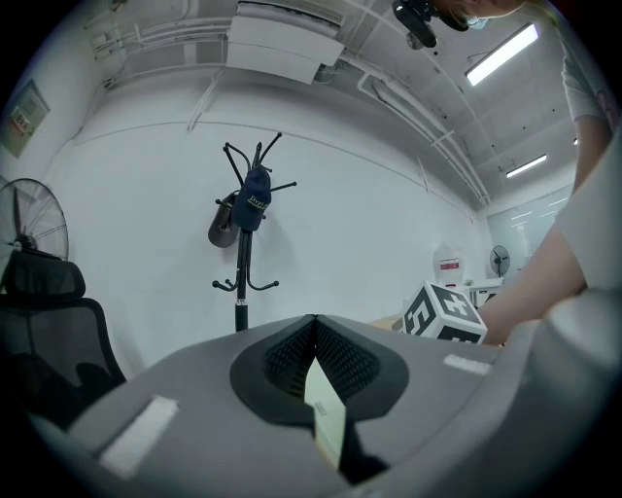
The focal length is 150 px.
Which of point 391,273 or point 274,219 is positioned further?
point 391,273

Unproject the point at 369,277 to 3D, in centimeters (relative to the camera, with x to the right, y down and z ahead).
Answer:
(38.2, 21.6, 93.5)

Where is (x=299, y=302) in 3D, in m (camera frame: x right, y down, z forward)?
(-0.069, 0.298, 0.741)

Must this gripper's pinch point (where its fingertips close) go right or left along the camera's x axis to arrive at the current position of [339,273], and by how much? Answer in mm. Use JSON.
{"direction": "right", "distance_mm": 152}

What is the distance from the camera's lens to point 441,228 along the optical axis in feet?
4.972

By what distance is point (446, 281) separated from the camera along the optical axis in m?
1.137

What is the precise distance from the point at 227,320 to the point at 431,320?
764 millimetres

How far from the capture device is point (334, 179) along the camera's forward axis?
1.006m

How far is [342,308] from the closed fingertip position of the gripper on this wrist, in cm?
79.6

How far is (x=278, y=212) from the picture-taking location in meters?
0.803

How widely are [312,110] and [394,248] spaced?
1.513 meters

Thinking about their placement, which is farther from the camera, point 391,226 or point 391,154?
point 391,154

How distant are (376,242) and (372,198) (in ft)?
1.206

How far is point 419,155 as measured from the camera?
1.796 m

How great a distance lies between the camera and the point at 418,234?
1.255 meters

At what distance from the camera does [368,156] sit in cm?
123.9

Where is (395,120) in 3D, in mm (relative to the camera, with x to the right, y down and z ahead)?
(1297, -1986, 1706)

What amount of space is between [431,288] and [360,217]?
0.940 m

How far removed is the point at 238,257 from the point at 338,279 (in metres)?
0.571

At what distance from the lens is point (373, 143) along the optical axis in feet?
4.415

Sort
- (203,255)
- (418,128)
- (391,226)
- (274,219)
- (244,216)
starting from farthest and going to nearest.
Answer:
(418,128), (391,226), (274,219), (203,255), (244,216)

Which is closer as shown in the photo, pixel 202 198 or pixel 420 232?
pixel 202 198

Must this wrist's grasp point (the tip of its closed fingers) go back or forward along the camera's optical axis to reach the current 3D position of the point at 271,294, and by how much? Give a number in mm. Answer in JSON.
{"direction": "forward", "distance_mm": 589}

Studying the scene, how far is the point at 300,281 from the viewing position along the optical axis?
76.7 cm

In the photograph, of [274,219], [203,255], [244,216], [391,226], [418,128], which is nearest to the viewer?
[244,216]

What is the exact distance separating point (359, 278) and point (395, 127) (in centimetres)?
244.4

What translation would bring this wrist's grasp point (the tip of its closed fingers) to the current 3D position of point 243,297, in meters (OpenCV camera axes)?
(-0.265, 0.138, 0.386)
